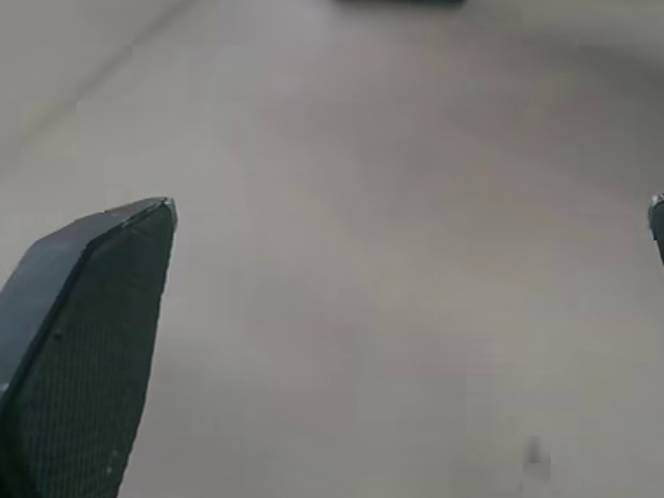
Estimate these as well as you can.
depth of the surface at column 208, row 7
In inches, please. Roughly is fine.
Approx. 12 inches
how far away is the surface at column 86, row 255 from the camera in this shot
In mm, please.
Approx. 74 millimeters
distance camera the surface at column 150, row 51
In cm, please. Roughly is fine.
Approx. 29 centimeters
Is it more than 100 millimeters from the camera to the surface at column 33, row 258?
No
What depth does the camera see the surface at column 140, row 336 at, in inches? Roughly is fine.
Approx. 3 inches
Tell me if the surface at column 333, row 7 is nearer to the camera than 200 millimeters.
No
